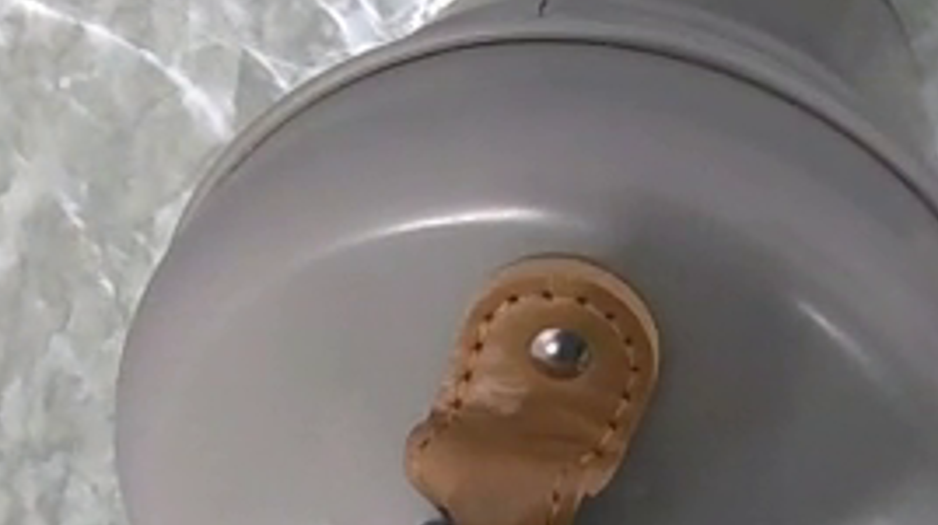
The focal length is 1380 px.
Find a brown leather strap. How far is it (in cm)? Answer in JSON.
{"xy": [547, 386], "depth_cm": 13.4}
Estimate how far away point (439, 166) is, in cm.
13.3
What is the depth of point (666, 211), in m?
0.13
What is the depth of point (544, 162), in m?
0.13
